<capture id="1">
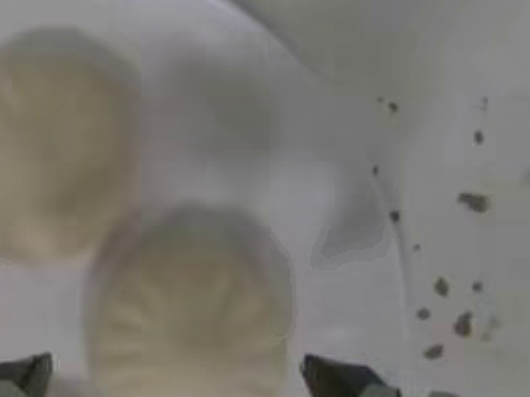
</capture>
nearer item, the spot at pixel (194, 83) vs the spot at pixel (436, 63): The spot at pixel (194, 83)
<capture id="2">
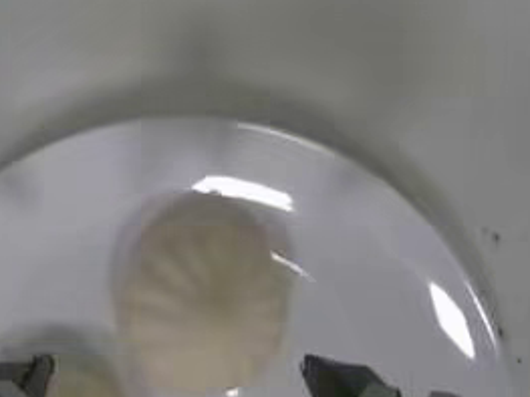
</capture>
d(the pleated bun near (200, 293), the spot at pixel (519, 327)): 0.162 meters
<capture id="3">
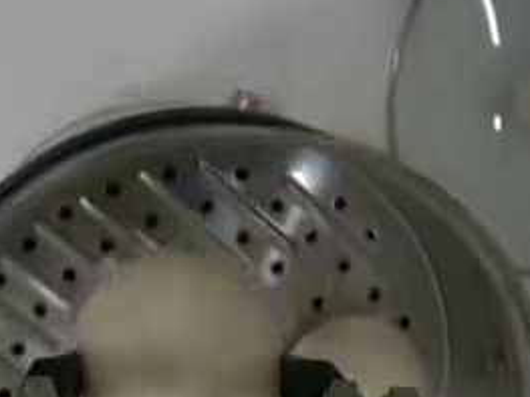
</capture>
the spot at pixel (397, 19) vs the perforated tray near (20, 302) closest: The perforated tray near (20, 302)
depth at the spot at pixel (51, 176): 0.271 meters
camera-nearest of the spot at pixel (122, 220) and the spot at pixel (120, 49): The spot at pixel (122, 220)
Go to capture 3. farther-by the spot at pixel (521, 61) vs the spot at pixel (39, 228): 0.227 meters
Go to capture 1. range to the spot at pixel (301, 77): 0.273 meters
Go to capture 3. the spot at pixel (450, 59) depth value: 0.505 meters
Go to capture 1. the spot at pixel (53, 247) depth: 0.252 meters
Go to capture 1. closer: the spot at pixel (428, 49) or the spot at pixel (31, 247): The spot at pixel (31, 247)
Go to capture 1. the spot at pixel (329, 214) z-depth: 0.280 meters
